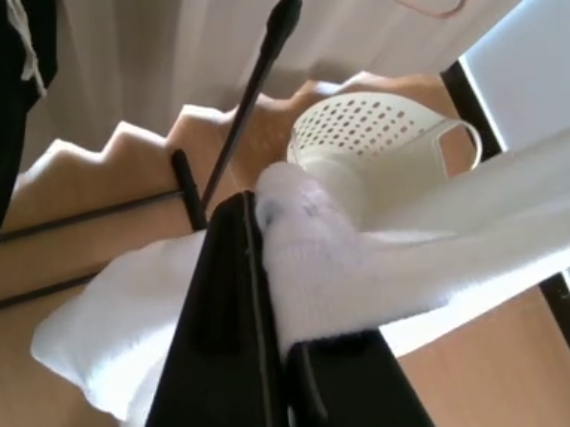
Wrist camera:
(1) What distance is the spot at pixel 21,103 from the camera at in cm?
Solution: about 53 cm
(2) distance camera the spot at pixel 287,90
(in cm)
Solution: about 151 cm
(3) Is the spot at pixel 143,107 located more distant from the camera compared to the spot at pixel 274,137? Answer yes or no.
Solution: no
